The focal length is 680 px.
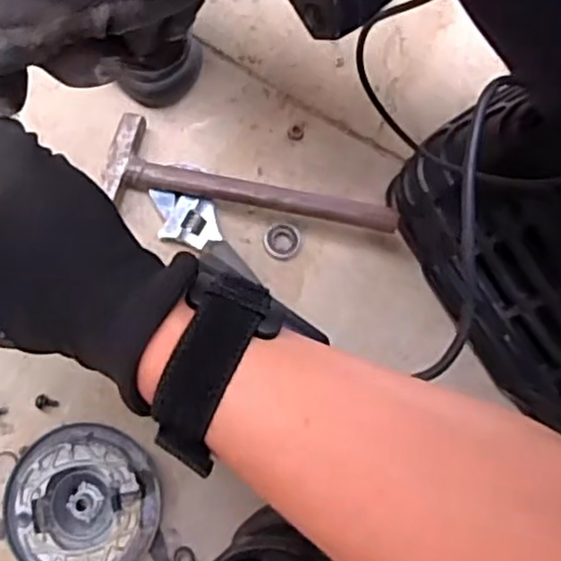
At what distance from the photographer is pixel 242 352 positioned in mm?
232

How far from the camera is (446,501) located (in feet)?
0.699

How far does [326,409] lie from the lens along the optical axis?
8.84 inches

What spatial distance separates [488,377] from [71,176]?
51.4 centimetres

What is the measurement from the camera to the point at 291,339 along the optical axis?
0.250 meters

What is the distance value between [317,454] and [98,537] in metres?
0.417

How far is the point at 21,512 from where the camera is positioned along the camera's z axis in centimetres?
54.3

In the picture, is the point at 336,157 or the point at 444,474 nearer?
the point at 444,474

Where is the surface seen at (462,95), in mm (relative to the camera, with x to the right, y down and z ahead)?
(187, -199, 730)

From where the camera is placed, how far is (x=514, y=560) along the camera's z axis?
0.204 m

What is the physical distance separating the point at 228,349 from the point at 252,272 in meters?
0.443

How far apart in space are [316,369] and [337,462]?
0.030 metres

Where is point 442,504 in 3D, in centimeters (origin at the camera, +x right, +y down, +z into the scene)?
(4.4, 6.2, 21.2)

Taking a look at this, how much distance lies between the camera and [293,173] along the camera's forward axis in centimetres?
69.7

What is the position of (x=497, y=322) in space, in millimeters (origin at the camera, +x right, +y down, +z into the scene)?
(175, 30, 602)

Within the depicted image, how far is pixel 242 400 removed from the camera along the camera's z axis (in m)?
0.225

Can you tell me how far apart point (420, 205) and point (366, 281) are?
0.097 meters

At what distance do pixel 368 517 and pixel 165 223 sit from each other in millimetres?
469

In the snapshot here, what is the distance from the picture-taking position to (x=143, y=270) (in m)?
0.244
